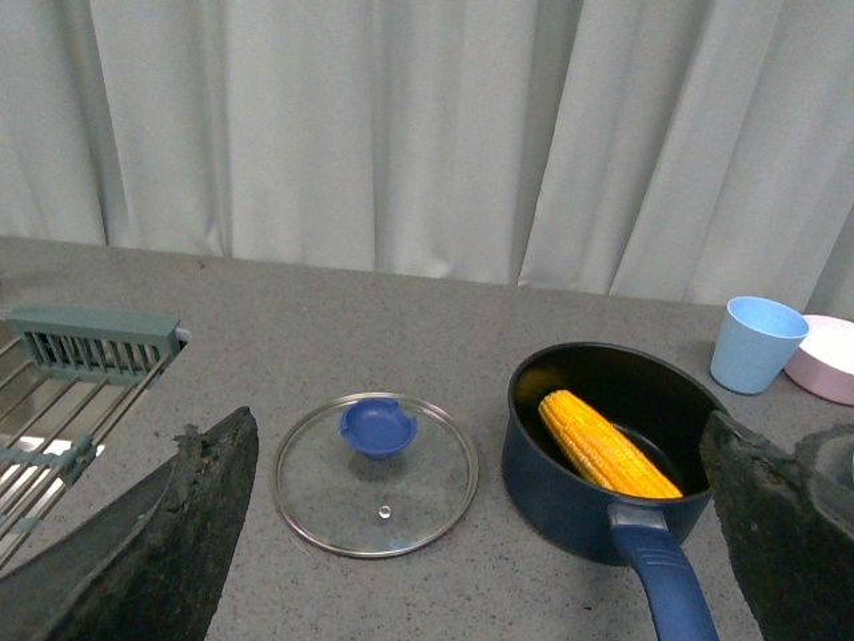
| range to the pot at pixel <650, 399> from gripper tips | 40.8 cm |
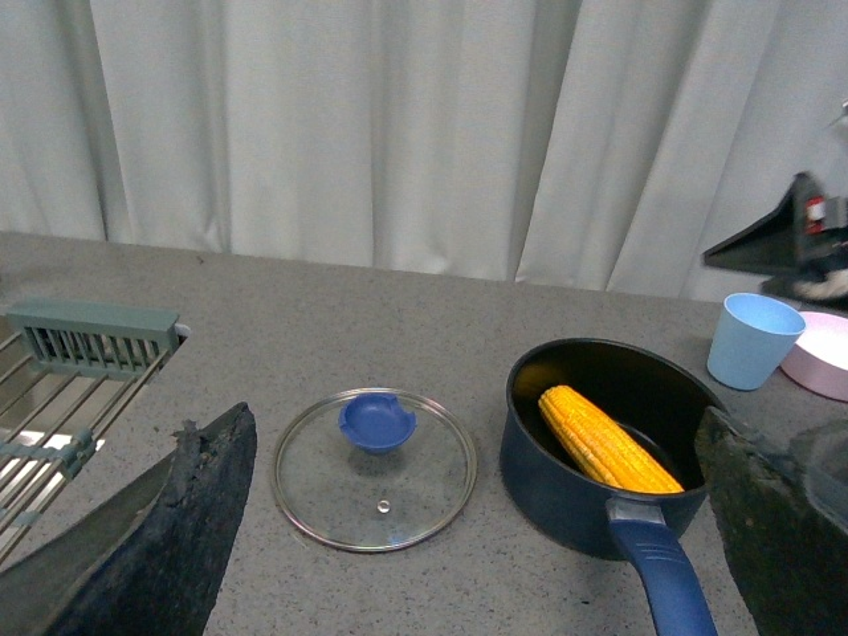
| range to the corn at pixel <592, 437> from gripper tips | 33.3 cm |
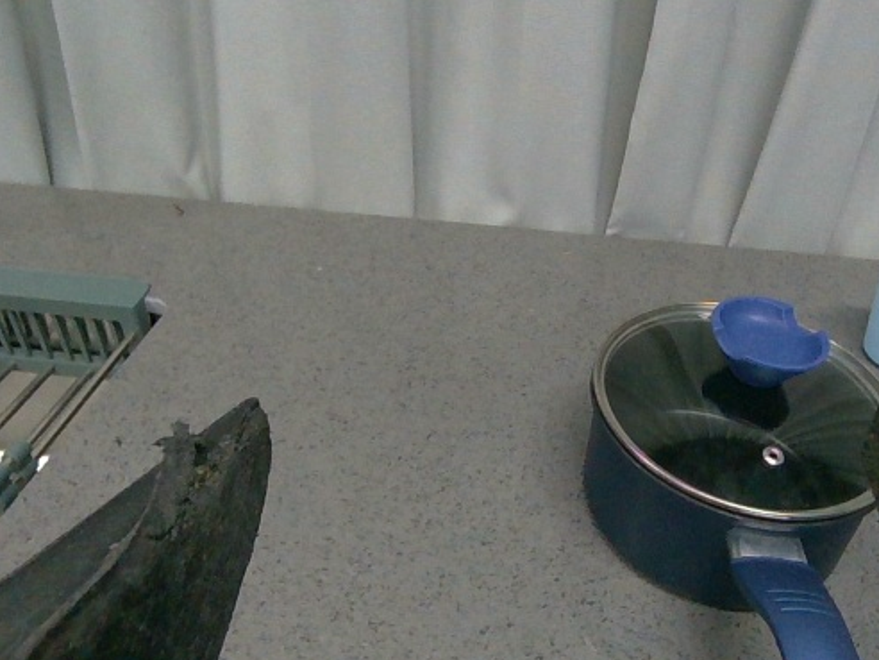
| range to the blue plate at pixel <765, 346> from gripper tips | 30.5 cm |
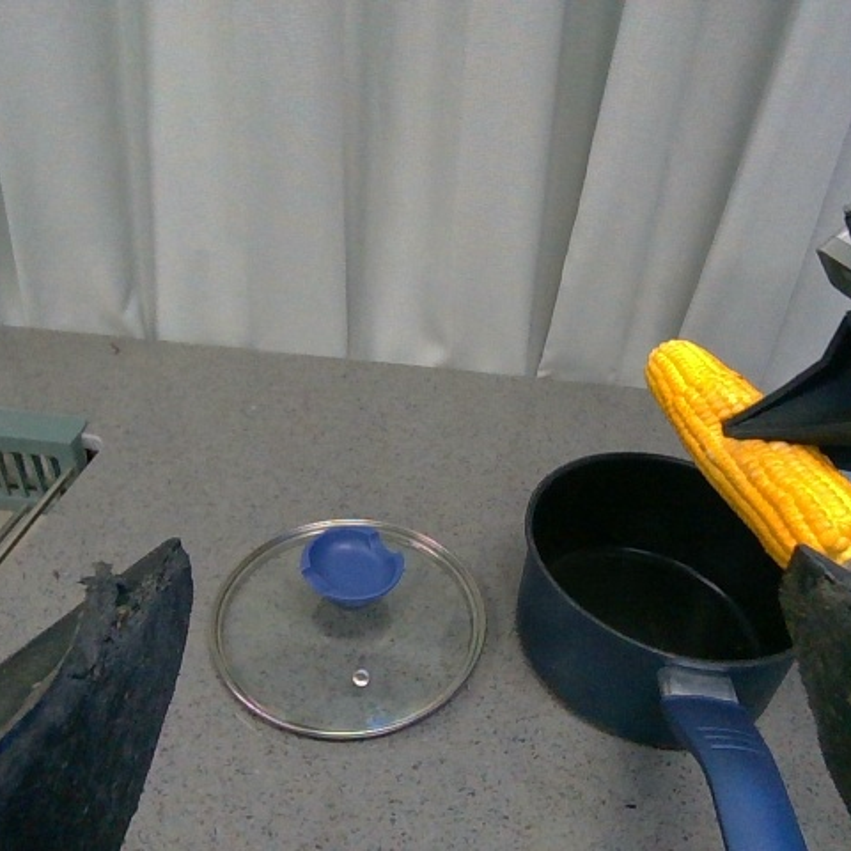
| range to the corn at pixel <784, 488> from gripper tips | 24.7 cm |
